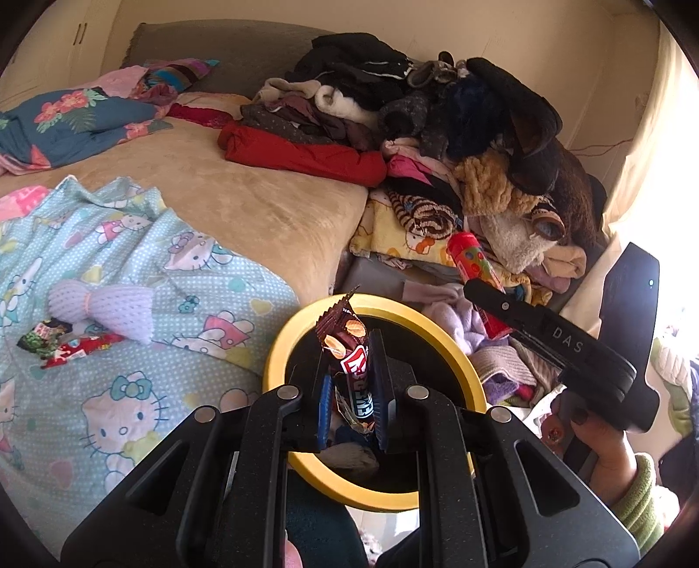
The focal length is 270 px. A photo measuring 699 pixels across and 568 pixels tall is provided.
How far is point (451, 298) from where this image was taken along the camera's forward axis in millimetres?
729

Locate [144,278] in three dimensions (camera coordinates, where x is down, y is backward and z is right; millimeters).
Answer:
(1, -268, -258)

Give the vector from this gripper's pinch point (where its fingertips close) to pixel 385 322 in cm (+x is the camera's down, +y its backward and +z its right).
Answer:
(2.7, -24.4, 5.2)

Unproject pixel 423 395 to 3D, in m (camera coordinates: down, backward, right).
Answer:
(0.037, -0.076, 0.023)

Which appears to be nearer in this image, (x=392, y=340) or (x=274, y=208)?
(x=392, y=340)

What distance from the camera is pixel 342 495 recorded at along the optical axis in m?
0.161

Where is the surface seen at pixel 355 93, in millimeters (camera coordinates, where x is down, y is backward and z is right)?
(-621, -750, 21)

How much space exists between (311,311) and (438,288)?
1.823ft

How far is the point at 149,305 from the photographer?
0.701 feet

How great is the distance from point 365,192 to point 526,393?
0.781 meters

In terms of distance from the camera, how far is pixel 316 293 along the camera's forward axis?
474 mm

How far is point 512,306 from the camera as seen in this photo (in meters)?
0.158

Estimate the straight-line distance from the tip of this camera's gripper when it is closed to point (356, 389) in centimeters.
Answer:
3.4

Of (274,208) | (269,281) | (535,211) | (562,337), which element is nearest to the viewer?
(562,337)

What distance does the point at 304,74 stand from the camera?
2.553 feet

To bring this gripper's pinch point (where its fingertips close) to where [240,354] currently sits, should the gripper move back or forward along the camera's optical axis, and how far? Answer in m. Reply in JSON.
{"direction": "forward", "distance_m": 0.131}

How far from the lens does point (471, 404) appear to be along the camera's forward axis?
296 mm

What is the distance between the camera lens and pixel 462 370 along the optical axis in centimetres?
32.9

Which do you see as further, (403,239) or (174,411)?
(403,239)

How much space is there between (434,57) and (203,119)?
1.276 meters

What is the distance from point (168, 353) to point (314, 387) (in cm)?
22.9

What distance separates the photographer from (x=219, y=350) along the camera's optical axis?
9.86 inches

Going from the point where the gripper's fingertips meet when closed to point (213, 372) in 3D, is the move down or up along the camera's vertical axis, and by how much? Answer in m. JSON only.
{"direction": "down", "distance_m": 0.060}

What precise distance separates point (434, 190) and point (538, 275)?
474 mm

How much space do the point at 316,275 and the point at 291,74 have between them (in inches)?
32.38

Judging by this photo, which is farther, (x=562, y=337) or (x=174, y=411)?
(x=174, y=411)

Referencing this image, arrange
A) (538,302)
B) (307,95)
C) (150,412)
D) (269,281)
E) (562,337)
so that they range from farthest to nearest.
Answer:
1. (538,302)
2. (307,95)
3. (269,281)
4. (150,412)
5. (562,337)
